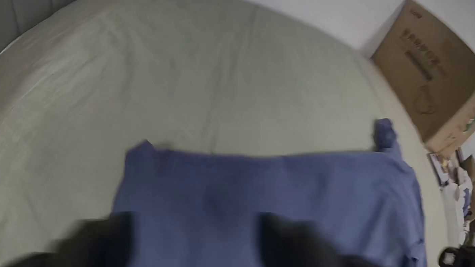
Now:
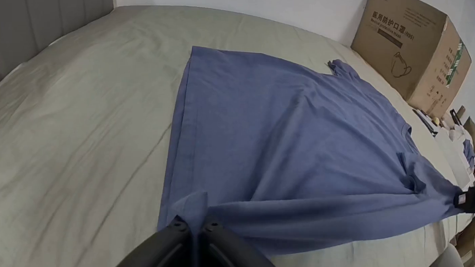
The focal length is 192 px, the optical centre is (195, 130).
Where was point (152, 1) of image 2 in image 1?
out of view
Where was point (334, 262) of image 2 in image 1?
out of view
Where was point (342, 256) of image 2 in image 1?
out of view
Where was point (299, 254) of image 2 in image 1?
out of view
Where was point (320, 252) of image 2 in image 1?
out of view
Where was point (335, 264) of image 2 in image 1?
out of view
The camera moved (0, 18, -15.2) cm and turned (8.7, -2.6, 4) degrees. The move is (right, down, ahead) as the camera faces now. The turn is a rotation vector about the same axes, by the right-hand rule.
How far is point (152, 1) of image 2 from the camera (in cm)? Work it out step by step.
Match in image 1: out of view, so can't triangulate
Estimated depth ~ 89.5 cm
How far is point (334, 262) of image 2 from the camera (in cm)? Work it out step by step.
Match in image 1: out of view, so can't triangulate
Estimated depth ~ 13.1 cm
